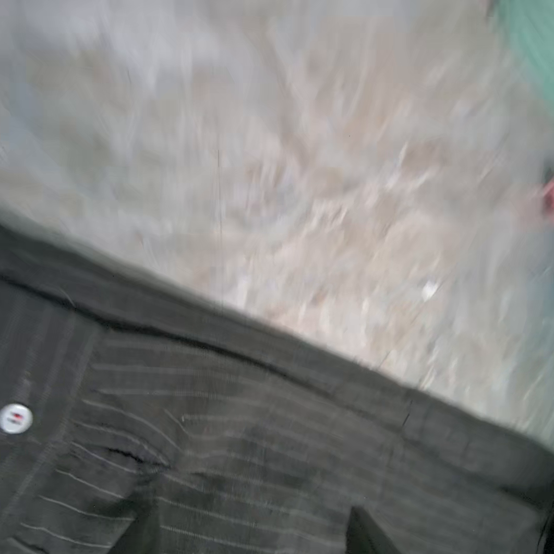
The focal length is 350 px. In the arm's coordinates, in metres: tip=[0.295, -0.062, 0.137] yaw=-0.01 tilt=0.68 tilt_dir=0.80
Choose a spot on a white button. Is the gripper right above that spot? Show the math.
White button: pixel (13, 418)
Going straight down, the gripper lands at: (143, 415)
Gap right in the image ≈ -0.063 m
Gap up in the image ≈ 0.007 m
Image right, in the arm's axes = (cos(yaw), sin(yaw)) = (cos(-0.01), sin(-0.01)) = (1.000, -0.010)
Image up, in the arm's axes = (-sin(yaw), cos(yaw)) = (0.010, 1.000)
Move = gap right * image right + gap up * image up = -0.063 * (1.000, -0.010) + 0.007 * (0.010, 1.000) = (-0.063, 0.008) m
Target = tip + move = (0.295, -0.062) + (-0.063, 0.008) = (0.232, -0.054) m
Length of the move = sqrt((-0.063)^2 + 0.008^2) = 0.064 m
Lined up (within 0.02 m)? 0.064 >= 0.02, so no
